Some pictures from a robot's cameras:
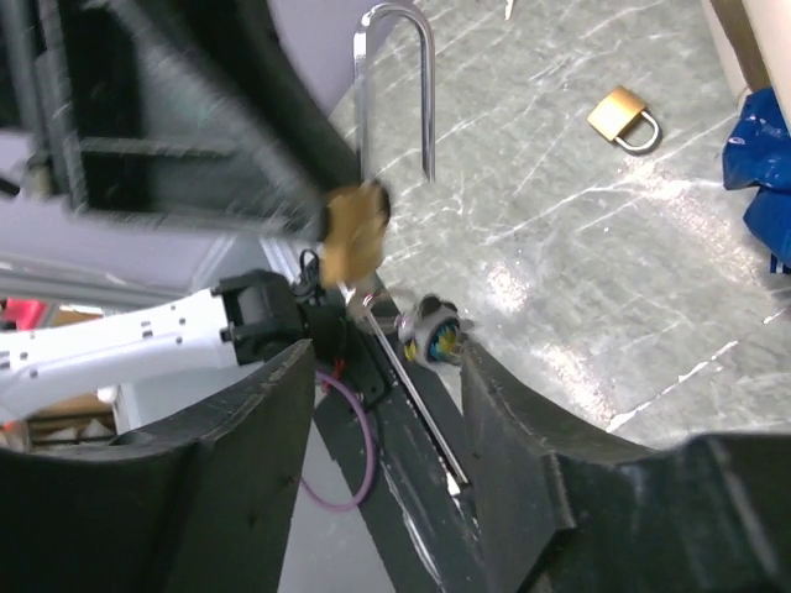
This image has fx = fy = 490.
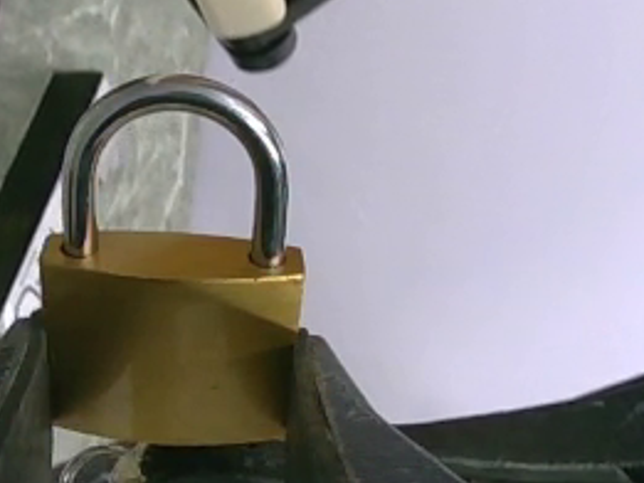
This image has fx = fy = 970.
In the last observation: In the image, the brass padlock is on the left.
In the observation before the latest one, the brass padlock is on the right.
